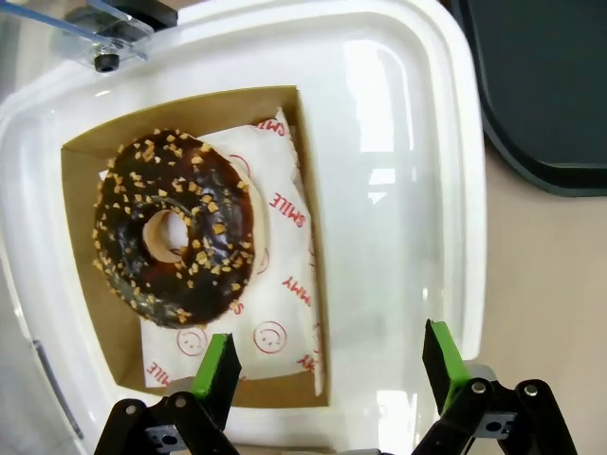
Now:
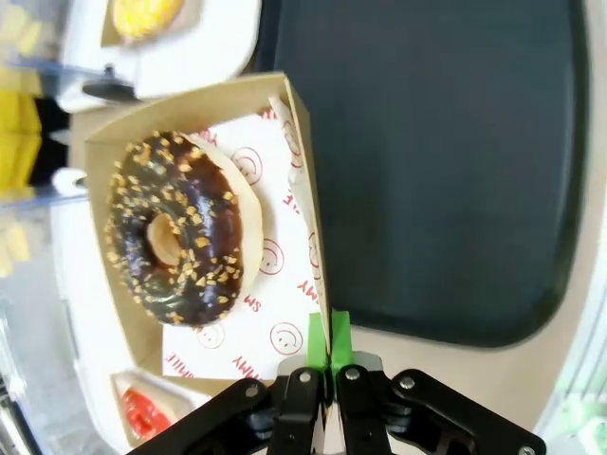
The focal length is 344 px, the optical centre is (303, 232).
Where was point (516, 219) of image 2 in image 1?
out of view
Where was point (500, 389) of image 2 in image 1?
out of view
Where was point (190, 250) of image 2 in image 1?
moved
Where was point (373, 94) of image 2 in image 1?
out of view
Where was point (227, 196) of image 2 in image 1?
moved
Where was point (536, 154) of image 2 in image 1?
out of view
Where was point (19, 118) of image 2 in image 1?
out of view
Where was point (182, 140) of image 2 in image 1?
moved
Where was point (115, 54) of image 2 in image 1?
out of view
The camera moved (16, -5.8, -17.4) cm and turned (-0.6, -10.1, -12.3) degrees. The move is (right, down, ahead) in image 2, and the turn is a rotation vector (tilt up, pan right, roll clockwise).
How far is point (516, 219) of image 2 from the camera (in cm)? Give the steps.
In image 1: out of view, so can't triangulate
Estimated depth: about 22.3 cm
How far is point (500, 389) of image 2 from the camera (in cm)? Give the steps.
In image 1: out of view, so can't triangulate
Estimated depth: about 24.3 cm
